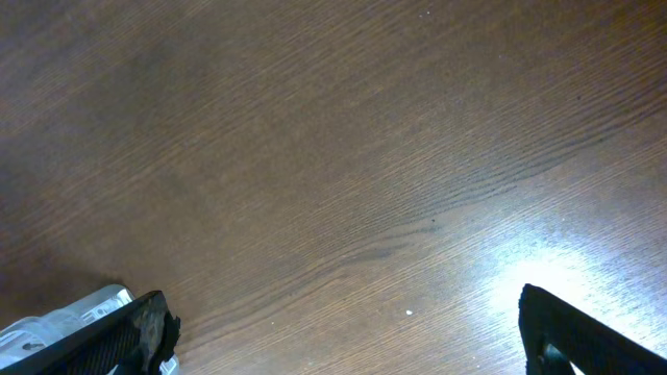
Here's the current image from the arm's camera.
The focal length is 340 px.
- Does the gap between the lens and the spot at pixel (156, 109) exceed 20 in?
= nope
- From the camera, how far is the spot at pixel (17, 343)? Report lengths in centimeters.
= 23.7
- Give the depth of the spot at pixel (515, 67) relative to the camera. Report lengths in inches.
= 11.3
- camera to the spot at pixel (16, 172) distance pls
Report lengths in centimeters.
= 32.6
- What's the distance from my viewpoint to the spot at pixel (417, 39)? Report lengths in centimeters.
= 28.9
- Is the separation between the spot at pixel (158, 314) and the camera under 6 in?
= yep
